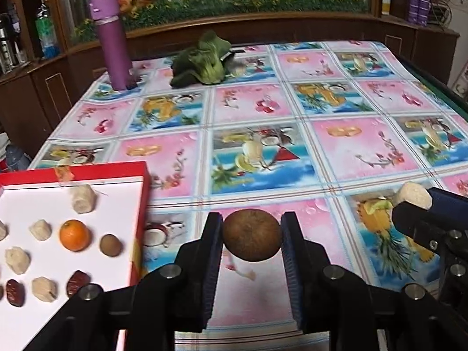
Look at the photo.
the round brown fruit at column 251, row 231 to the purple bottle at column 104, row 6 straight line = 0.543 metres
the purple bottle at column 104, row 6 vs the round brown fruit at column 251, row 231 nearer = The round brown fruit
object width the round brown fruit at column 251, row 231 = 0.023 metres
